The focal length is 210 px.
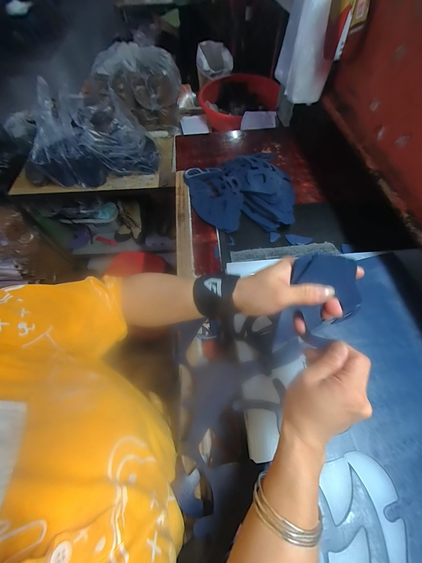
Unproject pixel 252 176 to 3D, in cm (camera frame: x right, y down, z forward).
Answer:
(11.0, -27.8, 55.8)

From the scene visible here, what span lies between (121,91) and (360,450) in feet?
4.578

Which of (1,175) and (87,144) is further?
(1,175)

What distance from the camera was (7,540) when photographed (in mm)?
121

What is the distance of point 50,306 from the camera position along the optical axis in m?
0.223

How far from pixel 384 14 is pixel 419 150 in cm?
29.1

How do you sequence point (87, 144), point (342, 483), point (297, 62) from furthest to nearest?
point (87, 144) → point (297, 62) → point (342, 483)

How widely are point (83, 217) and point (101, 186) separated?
0.334 meters

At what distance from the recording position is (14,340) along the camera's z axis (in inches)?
7.41

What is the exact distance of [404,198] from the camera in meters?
0.389

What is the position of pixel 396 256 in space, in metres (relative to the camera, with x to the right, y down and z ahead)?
(0.373, -0.050, 0.423)

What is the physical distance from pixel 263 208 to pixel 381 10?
421 millimetres

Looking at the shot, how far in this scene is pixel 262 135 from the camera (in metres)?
0.769

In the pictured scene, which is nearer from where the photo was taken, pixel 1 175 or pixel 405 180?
pixel 405 180

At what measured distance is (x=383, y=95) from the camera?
1.395 ft

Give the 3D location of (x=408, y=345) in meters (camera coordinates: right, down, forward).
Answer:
(0.320, 0.103, 0.343)

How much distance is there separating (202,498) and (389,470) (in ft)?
0.812

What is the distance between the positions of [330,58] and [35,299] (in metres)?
0.753

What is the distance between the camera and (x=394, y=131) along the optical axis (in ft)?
1.344

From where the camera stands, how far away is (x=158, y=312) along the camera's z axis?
319mm

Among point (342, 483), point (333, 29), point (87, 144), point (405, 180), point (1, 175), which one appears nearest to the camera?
point (342, 483)

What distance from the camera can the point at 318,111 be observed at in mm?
709
